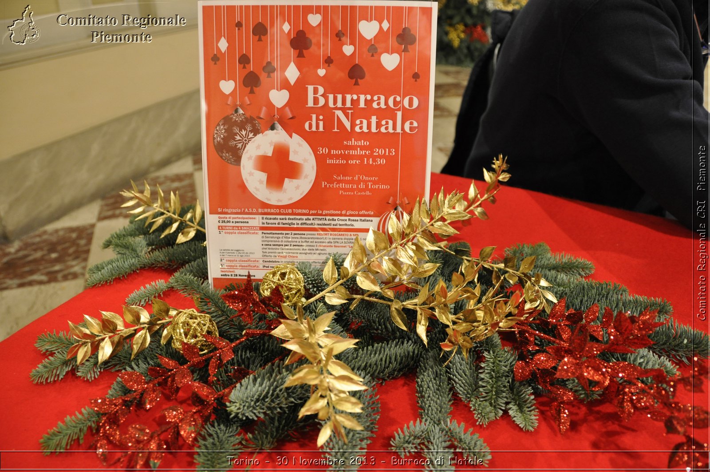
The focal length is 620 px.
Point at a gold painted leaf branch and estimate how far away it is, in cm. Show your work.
Location: (163, 212)
Edge pixels: (120, 192), (204, 231)
Apparent span = sqrt((204 - 120)**2 + (231 - 192)**2) = 93 px
Real span ~ 10.8 cm
Distance from the camera = focal length * real span / apparent span = 620 * 10.8 / 93 = 72.0 cm
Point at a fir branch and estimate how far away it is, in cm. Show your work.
Location: (552, 263)
Edge pixels: (506, 249), (590, 274)
Apparent span = sqrt((590 - 506)**2 + (274 - 249)**2) = 88 px
Real span ~ 9.7 cm
Distance from the camera = focal length * real span / apparent span = 620 * 9.7 / 88 = 68.3 cm
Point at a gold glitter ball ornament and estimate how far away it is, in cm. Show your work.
Location: (192, 330)
Edge pixels: (170, 325), (218, 335)
Apparent span = sqrt((218 - 170)**2 + (335 - 325)**2) = 49 px
Real span ~ 4.2 cm
Distance from the camera = focal length * real span / apparent span = 620 * 4.2 / 49 = 53.1 cm
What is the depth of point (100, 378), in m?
0.543
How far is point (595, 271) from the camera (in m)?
0.694
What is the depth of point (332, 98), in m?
0.592
